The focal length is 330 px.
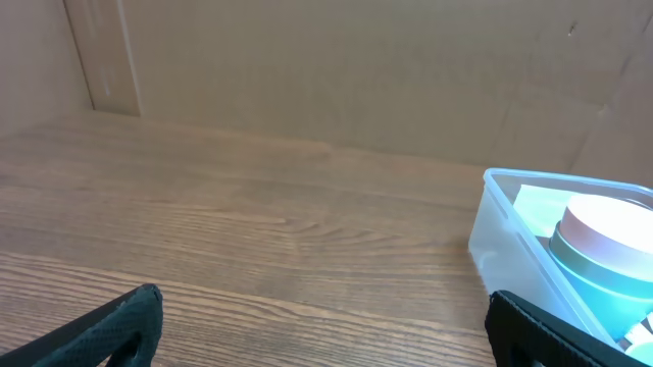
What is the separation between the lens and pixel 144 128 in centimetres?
59.8

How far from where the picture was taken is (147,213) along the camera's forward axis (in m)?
0.389

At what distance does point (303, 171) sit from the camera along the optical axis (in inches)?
20.31

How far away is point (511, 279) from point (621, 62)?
448 mm

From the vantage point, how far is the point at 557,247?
0.249 metres

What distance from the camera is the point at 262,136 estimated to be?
62.1 cm

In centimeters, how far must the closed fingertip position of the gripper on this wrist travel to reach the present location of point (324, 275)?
24.4

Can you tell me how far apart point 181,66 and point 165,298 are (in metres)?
0.437

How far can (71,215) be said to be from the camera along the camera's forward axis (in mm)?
371

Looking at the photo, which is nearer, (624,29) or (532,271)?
(532,271)

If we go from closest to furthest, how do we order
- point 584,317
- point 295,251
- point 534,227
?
point 584,317 → point 295,251 → point 534,227

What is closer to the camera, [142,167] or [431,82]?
[142,167]

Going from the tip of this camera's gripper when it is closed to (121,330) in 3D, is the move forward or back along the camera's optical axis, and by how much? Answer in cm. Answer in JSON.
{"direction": "back", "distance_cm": 1.8}

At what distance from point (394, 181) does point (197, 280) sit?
0.322 meters

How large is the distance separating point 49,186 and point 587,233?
0.564m

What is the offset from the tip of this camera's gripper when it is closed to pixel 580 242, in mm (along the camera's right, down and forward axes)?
(178, 7, 135)

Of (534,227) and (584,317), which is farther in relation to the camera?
(534,227)

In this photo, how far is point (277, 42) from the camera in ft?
1.773

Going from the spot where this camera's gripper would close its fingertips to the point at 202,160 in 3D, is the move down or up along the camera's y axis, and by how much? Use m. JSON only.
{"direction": "up", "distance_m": 0.071}

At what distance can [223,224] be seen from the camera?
1.268 feet

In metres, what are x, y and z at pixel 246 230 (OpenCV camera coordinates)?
(-0.093, 0.053, 0.379)

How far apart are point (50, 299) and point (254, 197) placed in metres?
0.229

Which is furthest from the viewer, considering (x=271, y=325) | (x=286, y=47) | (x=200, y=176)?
(x=286, y=47)

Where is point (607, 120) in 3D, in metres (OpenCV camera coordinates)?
(0.465, -0.106, 0.545)

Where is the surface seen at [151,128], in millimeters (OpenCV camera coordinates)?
(-322, -102, 602)

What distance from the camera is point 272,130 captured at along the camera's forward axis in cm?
62.2

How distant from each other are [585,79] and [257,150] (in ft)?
1.768
